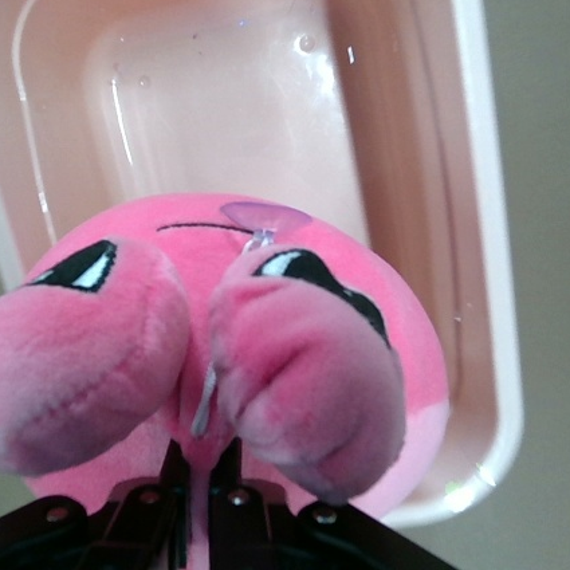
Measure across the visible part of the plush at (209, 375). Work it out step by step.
True size ≈ 14.5 cm
Edges: (33, 267), (405, 495)
Apparent size = √((405 − 33)² + (495 − 267)²) = 436 px
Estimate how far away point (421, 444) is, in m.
0.177
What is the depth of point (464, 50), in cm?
22.3
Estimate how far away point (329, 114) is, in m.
0.362
